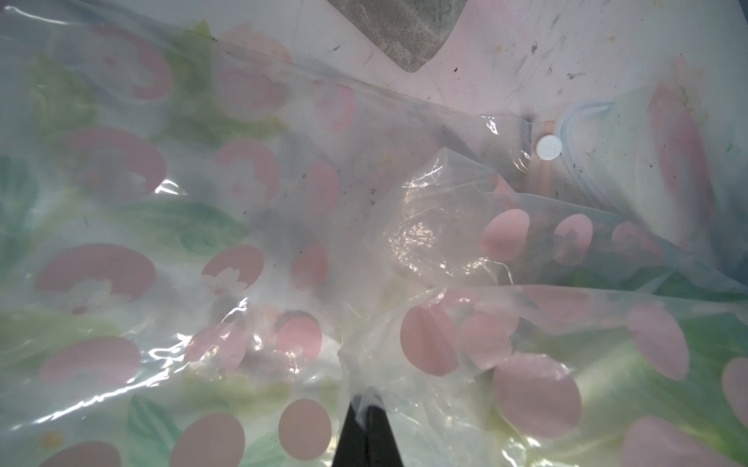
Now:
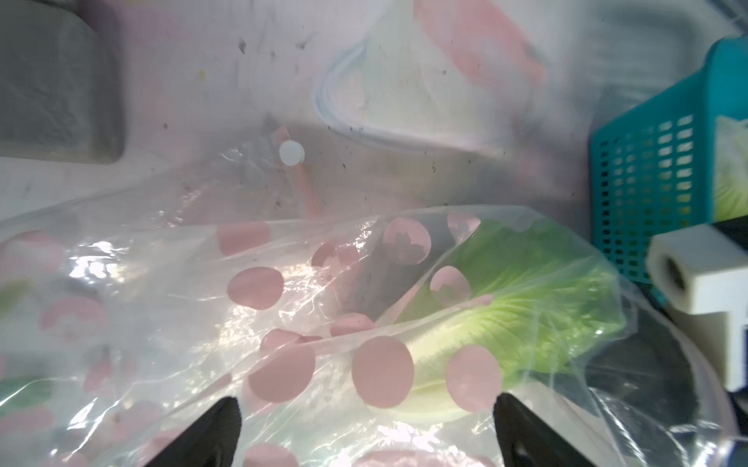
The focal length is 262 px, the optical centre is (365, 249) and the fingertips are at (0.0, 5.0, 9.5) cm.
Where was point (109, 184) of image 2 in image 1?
[394, 86]
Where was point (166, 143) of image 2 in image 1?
[448, 83]
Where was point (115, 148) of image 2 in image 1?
[419, 64]
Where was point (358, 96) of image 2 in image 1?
[589, 143]
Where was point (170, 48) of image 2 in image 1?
[489, 14]
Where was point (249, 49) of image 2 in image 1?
[537, 54]
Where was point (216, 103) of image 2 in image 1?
[496, 77]
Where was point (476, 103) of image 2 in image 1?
[662, 207]
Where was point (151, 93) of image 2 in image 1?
[459, 38]
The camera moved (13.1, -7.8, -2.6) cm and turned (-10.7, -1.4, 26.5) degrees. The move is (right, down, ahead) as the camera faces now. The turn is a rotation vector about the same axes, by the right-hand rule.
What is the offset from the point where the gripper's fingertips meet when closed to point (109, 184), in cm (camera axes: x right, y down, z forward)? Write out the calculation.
In image 1: (394, 86)
Lens distortion: small
With the camera's turn undone = (394, 86) rotated by (10.7, 1.4, -26.5) degrees = (305, 13)
Shift in x = 305 - 109 = 196 px
Pixels from centre = 305 - 365 = -60 px
Depth = (focal length * move right - pixels from centre * move ahead) / shift = (262 * 13.1 - (-60) * (-2.6)) / 196 = (3432.2 - 156) / 196 = 3276.2 / 196 = 16.7 cm
Right of the camera ~ -16.4 cm
Down from the camera ~ -4.0 cm
From the fingertips = (right, down, depth) - fingertips = (-16.4, -4.0, 16.7) - (0.0, 5.0, 9.5) = (-16.4, -9.0, 7.2) cm
If I closed now, would that point be between the fingertips? no
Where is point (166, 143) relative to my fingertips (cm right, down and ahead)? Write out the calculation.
In image 1: (448, 83)
Lens distortion: small
With the camera's turn undone = (448, 83) rotated by (10.7, 1.4, -26.5) degrees = (360, -22)
Shift in x = 360 - 166 = 194 px
Pixels from centre = 360 - 365 = -5 px
Depth = (focal length * move right - pixels from centre * move ahead) / shift = (262 * 13.1 - (-5) * (-2.6)) / 194 = (3432.2 - 13) / 194 = 3419.2 / 194 = 17.6 cm
Right of the camera ~ -13.4 cm
Down from the camera ~ -6.7 cm
From the fingertips = (right, down, depth) - fingertips = (-13.4, -6.7, 17.6) - (0.0, 5.0, 9.5) = (-13.4, -11.7, 8.1) cm
If I closed now, would that point be between the fingertips? no
